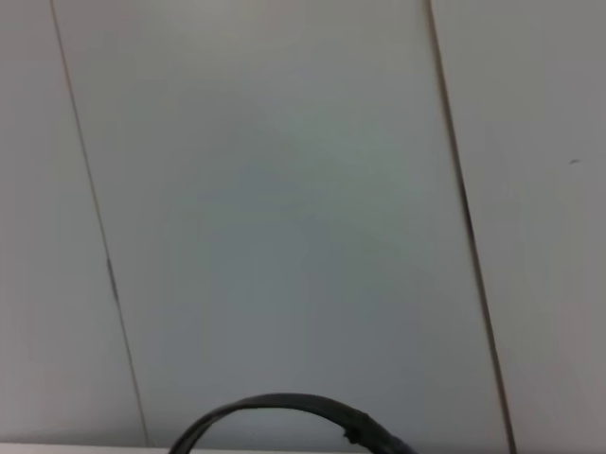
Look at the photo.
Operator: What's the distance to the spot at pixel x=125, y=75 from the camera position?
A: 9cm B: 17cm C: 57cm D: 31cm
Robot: C
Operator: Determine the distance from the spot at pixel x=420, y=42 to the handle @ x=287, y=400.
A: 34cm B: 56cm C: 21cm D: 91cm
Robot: A
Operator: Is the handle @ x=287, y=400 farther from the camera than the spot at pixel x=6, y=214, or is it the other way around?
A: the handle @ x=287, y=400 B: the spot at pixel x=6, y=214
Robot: B
